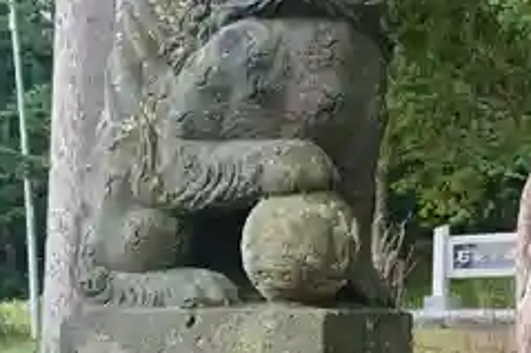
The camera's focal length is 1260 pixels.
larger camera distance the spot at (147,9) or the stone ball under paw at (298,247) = The spot at (147,9).
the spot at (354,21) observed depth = 2.1 metres.
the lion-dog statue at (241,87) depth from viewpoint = 2.1 metres.
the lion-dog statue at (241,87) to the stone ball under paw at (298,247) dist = 0.3 metres.
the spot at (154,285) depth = 2.2 metres.
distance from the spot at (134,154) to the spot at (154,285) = 0.3 metres.
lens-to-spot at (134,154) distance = 2.3 metres.
